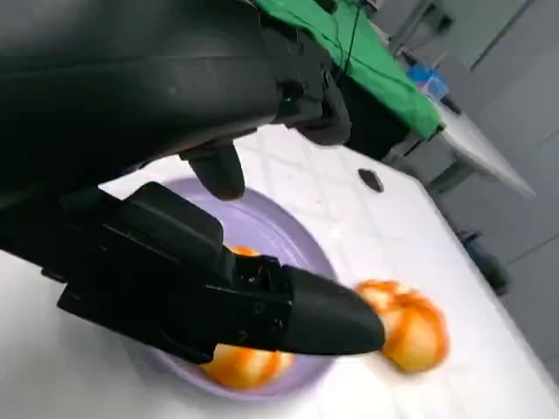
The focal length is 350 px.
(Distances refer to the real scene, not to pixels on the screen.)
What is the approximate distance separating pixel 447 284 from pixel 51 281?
1.600 ft

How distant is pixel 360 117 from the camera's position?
0.817 metres

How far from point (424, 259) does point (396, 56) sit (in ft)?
3.285

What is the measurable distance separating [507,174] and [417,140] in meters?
0.380

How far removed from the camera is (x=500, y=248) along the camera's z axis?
154.7 cm

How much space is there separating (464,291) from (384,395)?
289 millimetres

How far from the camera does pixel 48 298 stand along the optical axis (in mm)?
210

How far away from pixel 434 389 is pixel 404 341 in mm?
75

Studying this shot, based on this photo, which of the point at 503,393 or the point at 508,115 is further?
the point at 508,115

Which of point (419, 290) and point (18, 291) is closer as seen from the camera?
point (18, 291)

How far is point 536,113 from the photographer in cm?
152.6

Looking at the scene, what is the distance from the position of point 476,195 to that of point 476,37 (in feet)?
2.858

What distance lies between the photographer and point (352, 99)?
78.2 centimetres

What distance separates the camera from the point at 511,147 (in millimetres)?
1593

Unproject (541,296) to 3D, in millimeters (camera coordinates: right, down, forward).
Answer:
(1053, 351, 1388)

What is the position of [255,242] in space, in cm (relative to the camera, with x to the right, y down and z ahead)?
(-2.8, 3.0, 33.4)

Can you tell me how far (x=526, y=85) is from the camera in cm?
158.5

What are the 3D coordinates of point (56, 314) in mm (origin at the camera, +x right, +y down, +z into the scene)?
(-138, 63, 207)

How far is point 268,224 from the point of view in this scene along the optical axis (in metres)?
0.353

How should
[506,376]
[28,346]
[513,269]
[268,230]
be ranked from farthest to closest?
[513,269] → [506,376] → [268,230] → [28,346]

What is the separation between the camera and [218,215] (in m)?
0.328

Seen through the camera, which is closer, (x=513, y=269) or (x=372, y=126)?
(x=372, y=126)

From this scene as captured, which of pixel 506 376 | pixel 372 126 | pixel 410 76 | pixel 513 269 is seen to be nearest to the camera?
pixel 506 376
